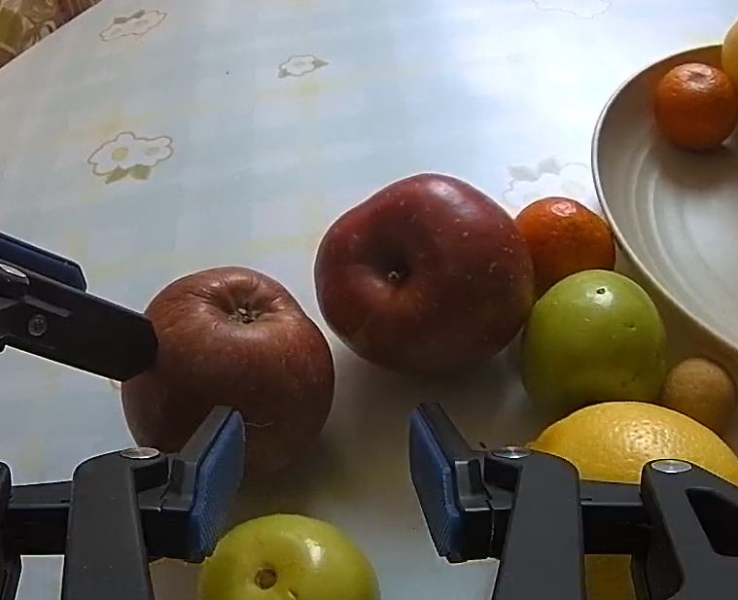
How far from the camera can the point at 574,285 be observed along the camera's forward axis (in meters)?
0.209

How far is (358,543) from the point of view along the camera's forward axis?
211 millimetres

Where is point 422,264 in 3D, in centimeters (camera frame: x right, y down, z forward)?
(1.5, -1.0, 20.6)

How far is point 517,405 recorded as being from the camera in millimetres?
233

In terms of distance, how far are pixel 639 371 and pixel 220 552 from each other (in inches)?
4.88

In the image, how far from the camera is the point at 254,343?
19.3 cm

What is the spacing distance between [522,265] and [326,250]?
6.0 centimetres

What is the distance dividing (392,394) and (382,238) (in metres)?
0.058

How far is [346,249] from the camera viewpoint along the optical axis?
218 millimetres

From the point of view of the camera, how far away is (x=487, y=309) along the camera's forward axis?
0.205 meters

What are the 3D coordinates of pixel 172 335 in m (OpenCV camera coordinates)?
(-0.053, 0.010, 0.193)

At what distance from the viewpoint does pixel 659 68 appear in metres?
0.297

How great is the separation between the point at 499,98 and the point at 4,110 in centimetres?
29.6

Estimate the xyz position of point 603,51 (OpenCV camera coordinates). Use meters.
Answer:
(0.125, -0.129, 0.354)

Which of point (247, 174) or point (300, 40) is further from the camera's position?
point (300, 40)

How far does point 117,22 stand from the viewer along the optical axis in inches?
17.65

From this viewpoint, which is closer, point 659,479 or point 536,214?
point 659,479

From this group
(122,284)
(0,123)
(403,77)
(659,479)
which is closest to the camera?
(659,479)

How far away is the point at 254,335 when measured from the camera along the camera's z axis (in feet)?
0.635

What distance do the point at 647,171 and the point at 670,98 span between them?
3.3cm

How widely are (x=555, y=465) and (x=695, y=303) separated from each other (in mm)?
168

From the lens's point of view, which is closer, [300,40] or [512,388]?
[512,388]

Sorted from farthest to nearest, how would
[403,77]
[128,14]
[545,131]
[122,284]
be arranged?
1. [128,14]
2. [403,77]
3. [545,131]
4. [122,284]
